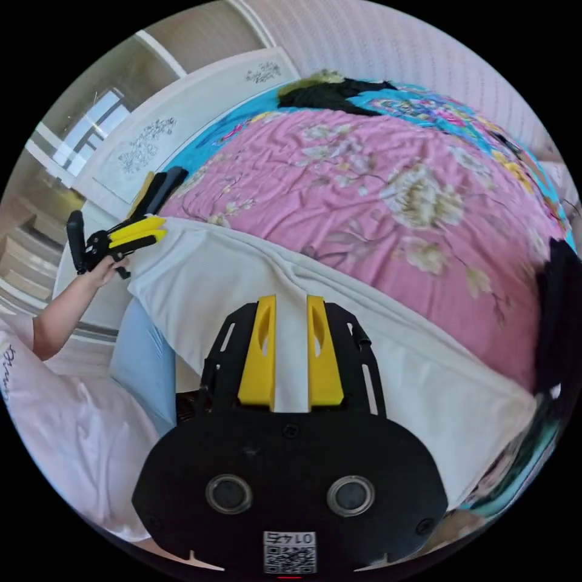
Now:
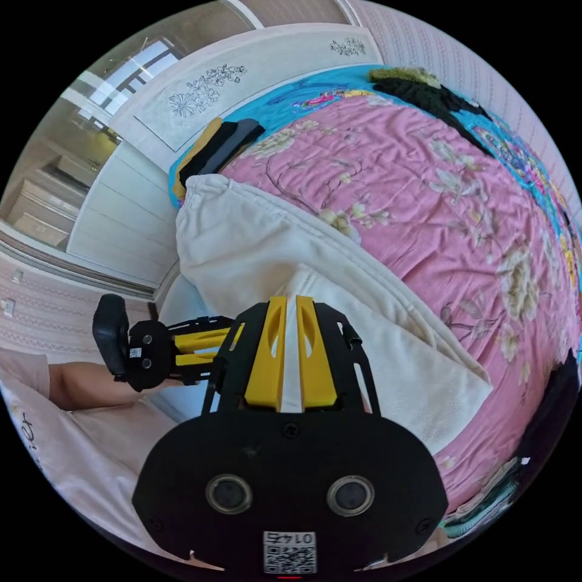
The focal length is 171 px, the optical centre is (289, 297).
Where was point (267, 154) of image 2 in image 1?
[185, 191]
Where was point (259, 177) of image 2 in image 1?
[178, 209]
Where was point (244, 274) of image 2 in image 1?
[160, 276]
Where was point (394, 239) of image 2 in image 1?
[253, 215]
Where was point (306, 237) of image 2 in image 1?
[192, 237]
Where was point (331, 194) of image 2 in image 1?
[215, 204]
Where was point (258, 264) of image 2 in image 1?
[167, 266]
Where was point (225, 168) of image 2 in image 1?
[160, 210]
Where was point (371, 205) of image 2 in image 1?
[241, 200]
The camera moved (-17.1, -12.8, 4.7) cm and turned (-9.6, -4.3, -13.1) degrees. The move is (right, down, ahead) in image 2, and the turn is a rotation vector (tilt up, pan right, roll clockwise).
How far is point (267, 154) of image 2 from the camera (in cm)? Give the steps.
Match in image 1: (185, 191)
Lens distortion: too large to triangulate
Estimated depth ≈ 38.0 cm
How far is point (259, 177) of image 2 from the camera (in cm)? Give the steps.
Match in image 1: (178, 209)
Lens distortion: too large to triangulate
Estimated depth ≈ 35.6 cm
